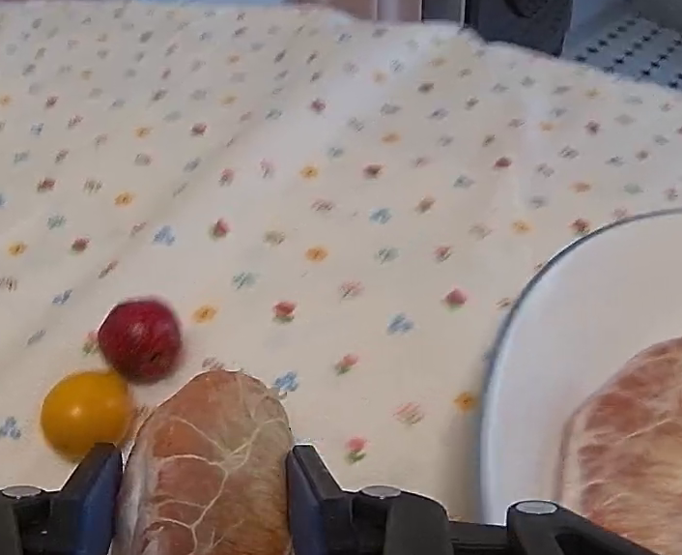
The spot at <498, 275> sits 0.25 metres from the camera.
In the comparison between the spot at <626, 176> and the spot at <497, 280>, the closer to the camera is the spot at <497, 280>.
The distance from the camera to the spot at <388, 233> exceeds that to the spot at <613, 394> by 0.09 metres.
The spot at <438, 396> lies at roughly 0.21 metres from the camera.
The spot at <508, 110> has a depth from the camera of 0.34 metres.
